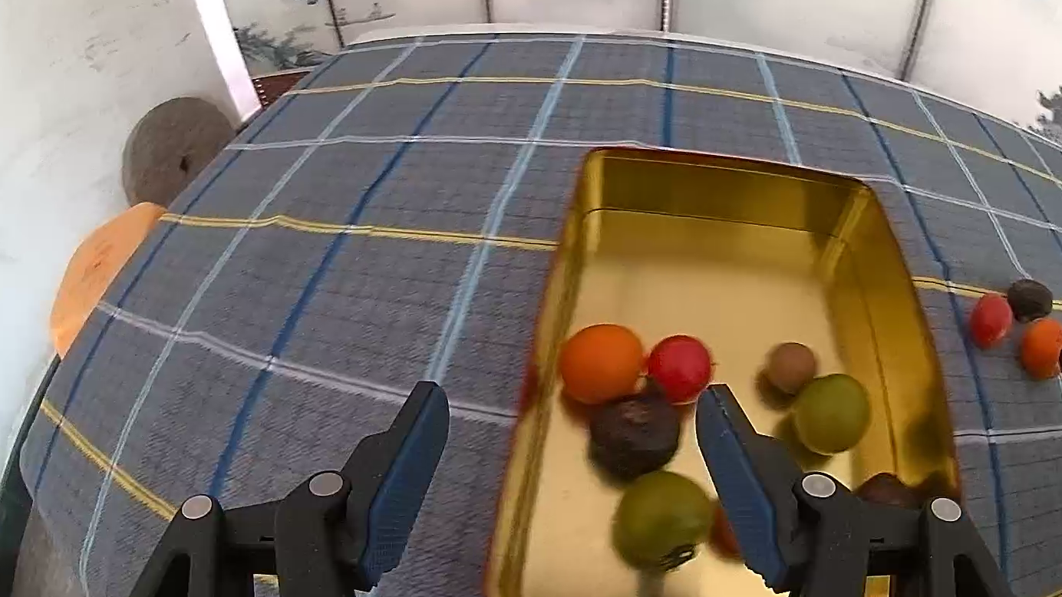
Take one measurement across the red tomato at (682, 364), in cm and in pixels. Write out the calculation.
Actual size ≈ 2.7 cm
Endpoints: (657, 385), (705, 347)
Size in the image = √((705 − 657)² + (385 − 347)²) = 61 px
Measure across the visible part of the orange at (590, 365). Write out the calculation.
Actual size ≈ 3.6 cm
Endpoints: (560, 372), (642, 353)
Size in the image = √((642 − 560)² + (372 − 353)²) = 84 px
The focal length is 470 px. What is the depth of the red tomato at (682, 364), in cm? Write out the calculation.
Distance from the camera = focal length × actual size / size in the image = 470 × 2.7 / 61 = 20.8 cm
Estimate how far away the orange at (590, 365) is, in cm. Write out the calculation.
Distance from the camera = focal length × actual size / size in the image = 470 × 3.6 / 84 = 20.1 cm
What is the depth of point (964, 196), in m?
0.306
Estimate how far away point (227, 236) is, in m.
0.299
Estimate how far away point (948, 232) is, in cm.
27.6
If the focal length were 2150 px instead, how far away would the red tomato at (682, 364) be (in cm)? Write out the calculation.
Distance from the camera = focal length × actual size / size in the image = 2150 × 2.7 / 61 = 95.2 cm
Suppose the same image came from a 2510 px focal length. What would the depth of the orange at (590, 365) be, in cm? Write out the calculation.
Distance from the camera = focal length × actual size / size in the image = 2510 × 3.6 / 84 = 107.6 cm
